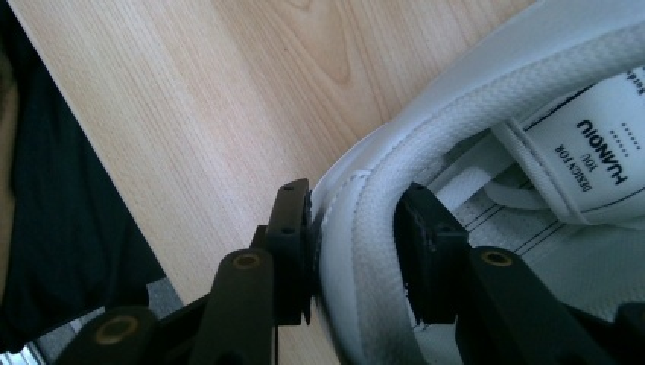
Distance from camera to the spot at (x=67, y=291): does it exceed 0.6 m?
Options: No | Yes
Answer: No
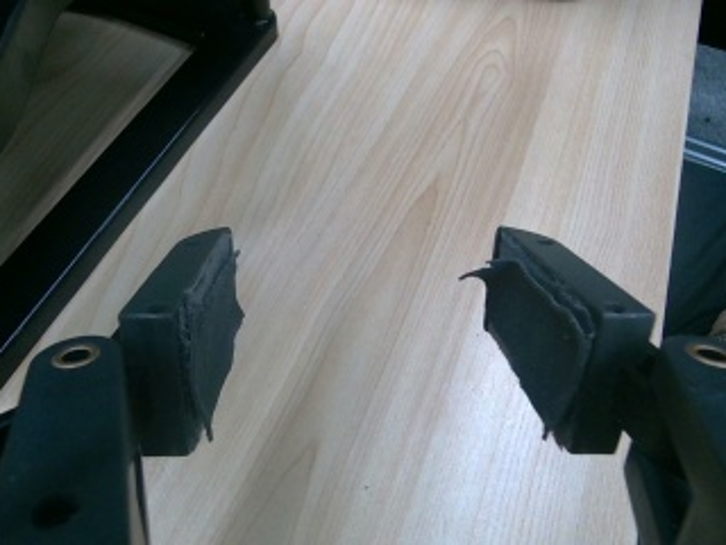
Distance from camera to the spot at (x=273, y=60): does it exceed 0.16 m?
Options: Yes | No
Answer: Yes
